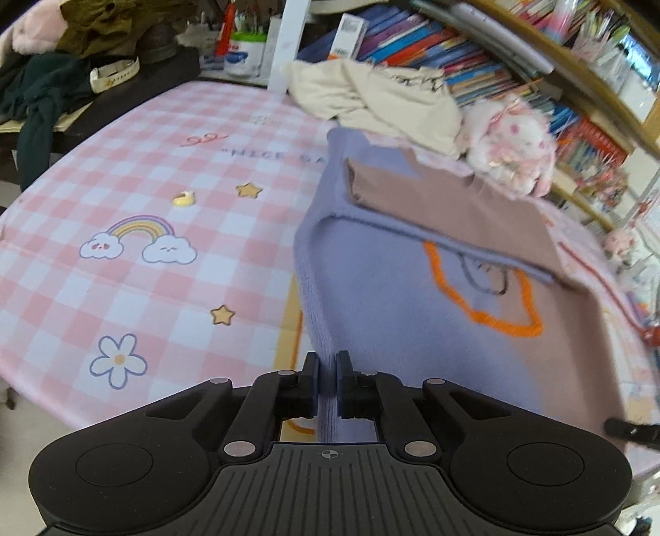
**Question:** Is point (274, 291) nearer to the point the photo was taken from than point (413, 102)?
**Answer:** Yes

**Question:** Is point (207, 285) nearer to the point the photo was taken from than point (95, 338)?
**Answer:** No

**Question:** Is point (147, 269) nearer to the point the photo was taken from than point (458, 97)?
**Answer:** Yes

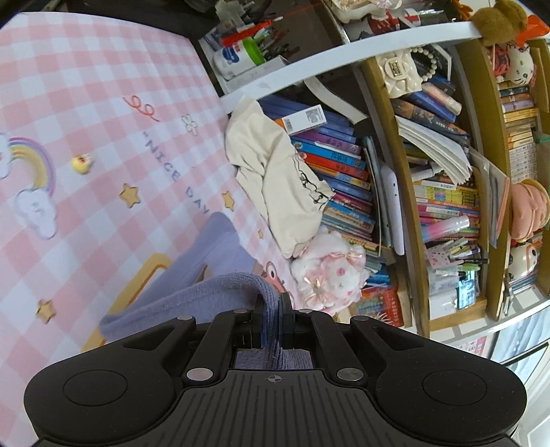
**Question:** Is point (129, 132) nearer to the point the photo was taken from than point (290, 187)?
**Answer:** Yes

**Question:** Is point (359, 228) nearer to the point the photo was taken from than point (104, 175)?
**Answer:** No

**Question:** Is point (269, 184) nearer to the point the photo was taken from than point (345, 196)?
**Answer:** Yes

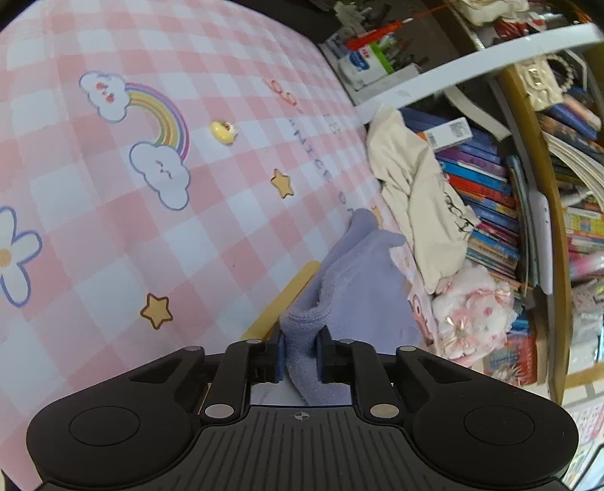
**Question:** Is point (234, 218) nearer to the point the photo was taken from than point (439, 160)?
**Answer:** Yes

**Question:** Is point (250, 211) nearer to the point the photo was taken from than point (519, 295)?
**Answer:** Yes

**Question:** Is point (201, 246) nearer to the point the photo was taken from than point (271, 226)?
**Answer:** Yes

